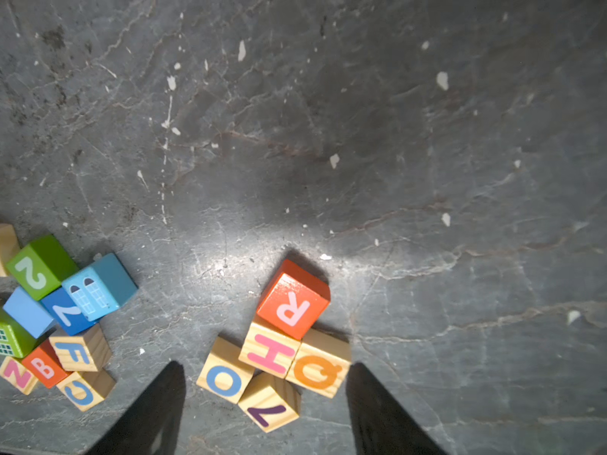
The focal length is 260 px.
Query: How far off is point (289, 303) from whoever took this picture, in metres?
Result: Approximately 0.137 m
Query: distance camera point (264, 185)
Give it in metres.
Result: Approximately 0.130 m
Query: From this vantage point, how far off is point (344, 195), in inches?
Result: Approximately 5.2 in
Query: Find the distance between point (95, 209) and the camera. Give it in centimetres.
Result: Approximately 13.8 cm
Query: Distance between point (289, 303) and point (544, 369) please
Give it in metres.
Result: Approximately 0.146 m
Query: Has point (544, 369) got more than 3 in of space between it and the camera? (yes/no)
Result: Yes
